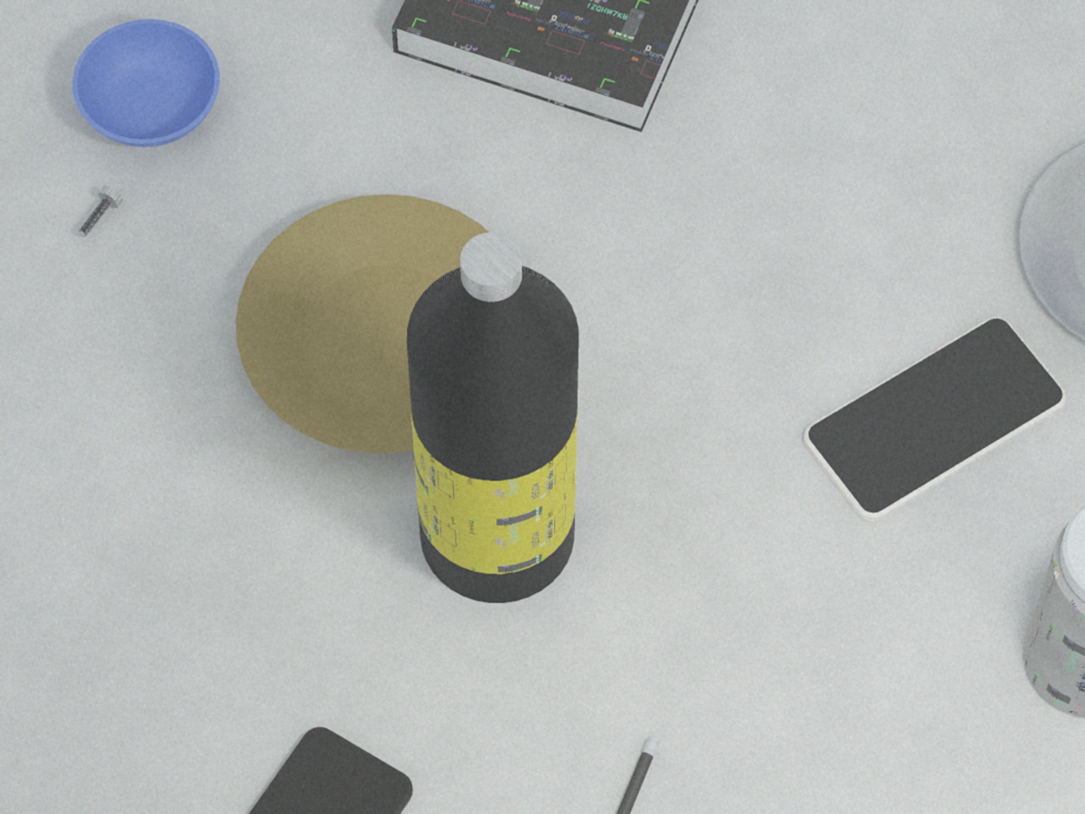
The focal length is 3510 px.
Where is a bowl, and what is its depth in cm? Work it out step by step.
Pixel: (146, 82)
Edges: (72, 83), (219, 83)
Span in pixels = 219 − 72 = 147 px
Physical span ≈ 8.7 cm
Depth = focal length × physical span / span in pixels = 3510 × 8.7 / 147 = 207.7 cm
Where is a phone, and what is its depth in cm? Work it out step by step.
Pixel: (934, 418)
Edges: (832, 479), (1036, 355)
Span in pixels = √((1036 − 832)² + (479 − 355)²) = 239 px
Physical span ≈ 14.5 cm
Depth = focal length × physical span / span in pixels = 3510 × 14.5 / 239 = 212.9 cm
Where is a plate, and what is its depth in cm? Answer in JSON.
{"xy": [345, 316], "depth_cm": 205.3}
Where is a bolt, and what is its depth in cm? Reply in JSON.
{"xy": [107, 202], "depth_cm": 208.2}
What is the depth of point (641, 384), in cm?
203.7
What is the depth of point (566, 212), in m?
2.090
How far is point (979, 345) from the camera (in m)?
2.040
